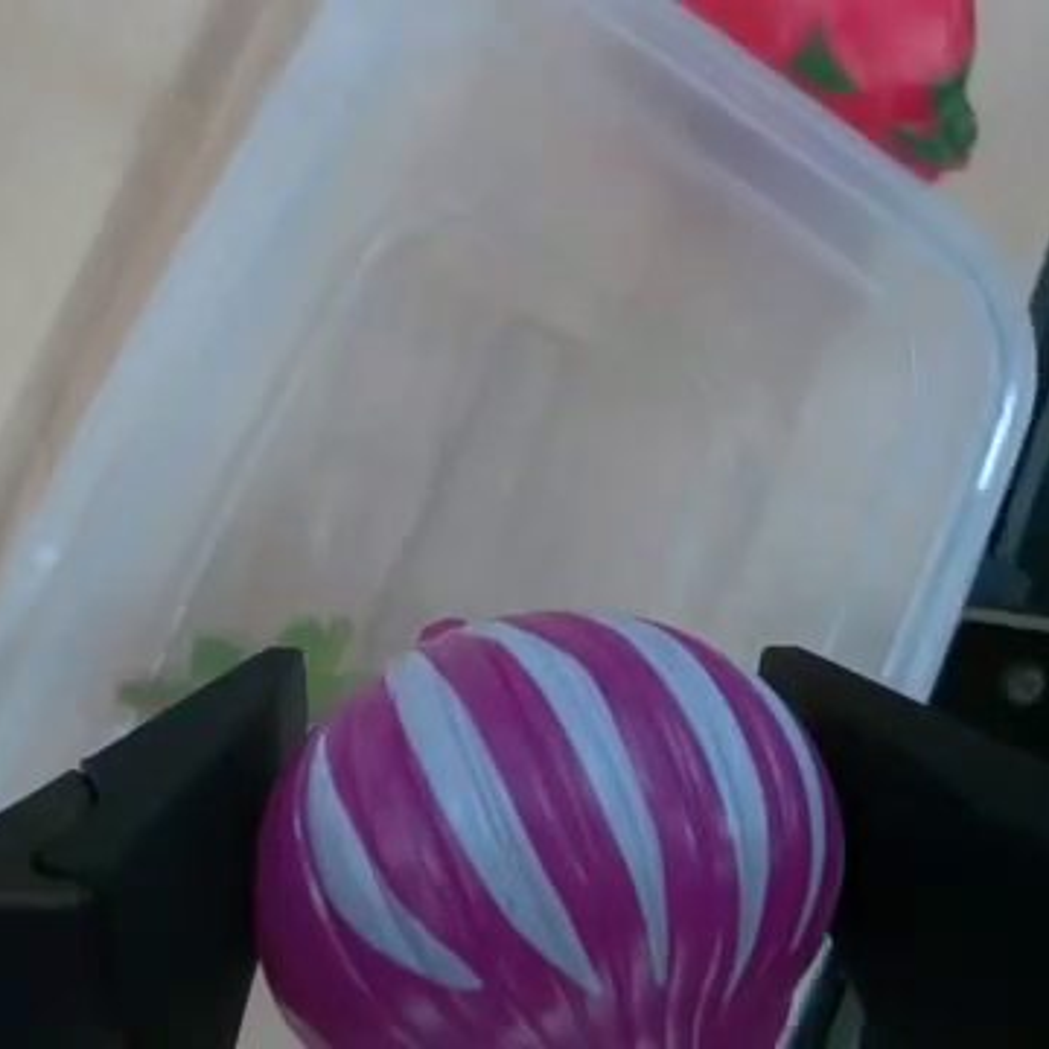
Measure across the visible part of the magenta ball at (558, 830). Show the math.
Real size ≈ 4.8 cm
Endpoints: (263, 830), (840, 830)
Apparent size = 840 − 263 = 577 px
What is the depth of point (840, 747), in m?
0.088
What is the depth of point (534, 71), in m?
0.182
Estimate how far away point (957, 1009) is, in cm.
7.2
